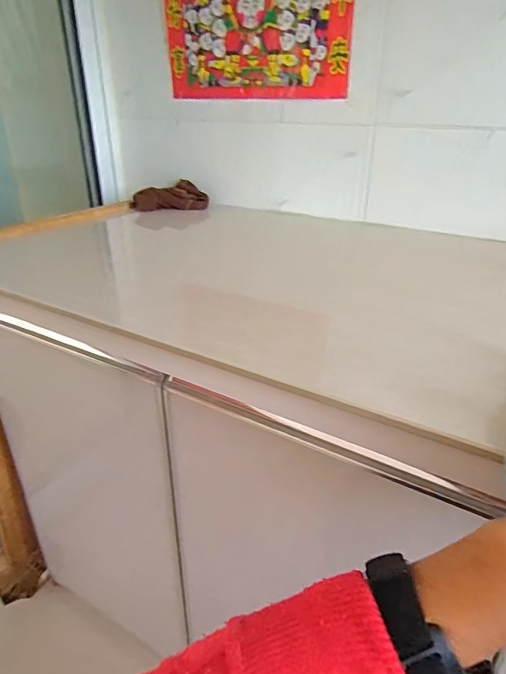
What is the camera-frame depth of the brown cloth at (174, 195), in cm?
97.2
